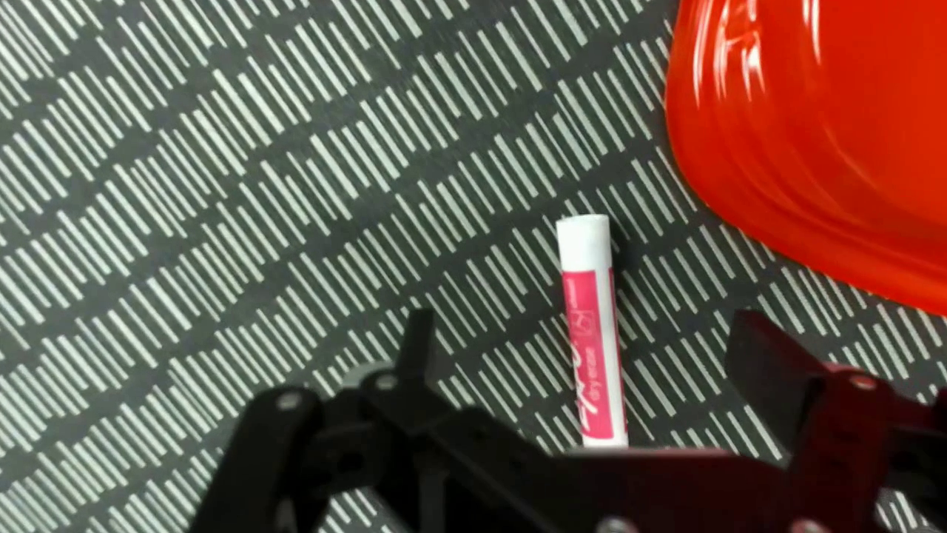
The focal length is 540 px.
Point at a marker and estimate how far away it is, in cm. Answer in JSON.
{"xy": [592, 334], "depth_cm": 19.1}
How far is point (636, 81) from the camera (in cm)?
19.1
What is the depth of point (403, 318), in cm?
20.8
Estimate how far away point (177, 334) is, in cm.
20.9
